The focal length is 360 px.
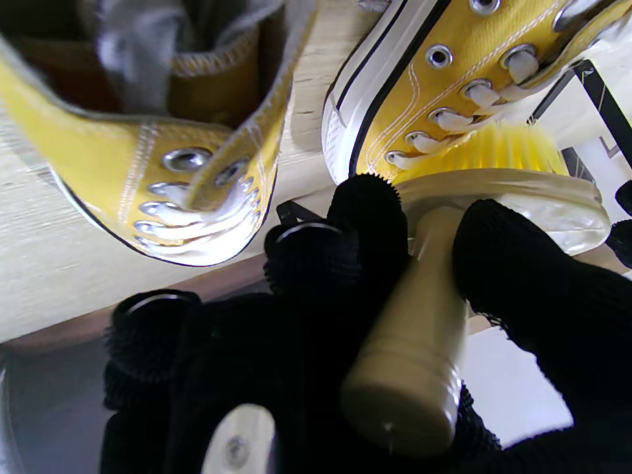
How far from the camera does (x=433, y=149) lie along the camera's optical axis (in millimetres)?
168

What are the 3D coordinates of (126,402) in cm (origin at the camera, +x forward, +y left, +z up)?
(8.1, 4.2, -3.7)

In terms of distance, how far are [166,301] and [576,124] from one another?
0.58 meters

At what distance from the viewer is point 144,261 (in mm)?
316

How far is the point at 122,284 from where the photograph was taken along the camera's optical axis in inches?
14.02

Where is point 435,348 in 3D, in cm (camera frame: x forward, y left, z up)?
(6.6, -2.2, -2.0)

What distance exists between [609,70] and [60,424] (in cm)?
66.8

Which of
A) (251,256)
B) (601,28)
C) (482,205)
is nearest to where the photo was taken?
(482,205)

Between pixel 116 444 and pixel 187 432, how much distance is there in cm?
4.3

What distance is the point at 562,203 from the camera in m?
0.10

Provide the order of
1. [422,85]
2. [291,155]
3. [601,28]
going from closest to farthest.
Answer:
[601,28] → [422,85] → [291,155]

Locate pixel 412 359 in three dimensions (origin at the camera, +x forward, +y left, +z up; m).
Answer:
(0.063, -0.017, -0.022)

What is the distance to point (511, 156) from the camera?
0.13 meters

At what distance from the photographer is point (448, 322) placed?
7.1 cm

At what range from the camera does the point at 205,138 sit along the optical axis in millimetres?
84

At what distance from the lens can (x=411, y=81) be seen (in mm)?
133

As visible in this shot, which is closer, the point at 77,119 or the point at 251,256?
the point at 77,119

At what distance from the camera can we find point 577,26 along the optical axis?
0.347 ft

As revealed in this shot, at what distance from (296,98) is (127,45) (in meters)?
0.12

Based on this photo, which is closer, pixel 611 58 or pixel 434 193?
pixel 434 193

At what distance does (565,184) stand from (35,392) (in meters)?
0.52

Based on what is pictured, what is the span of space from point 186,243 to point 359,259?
98 millimetres
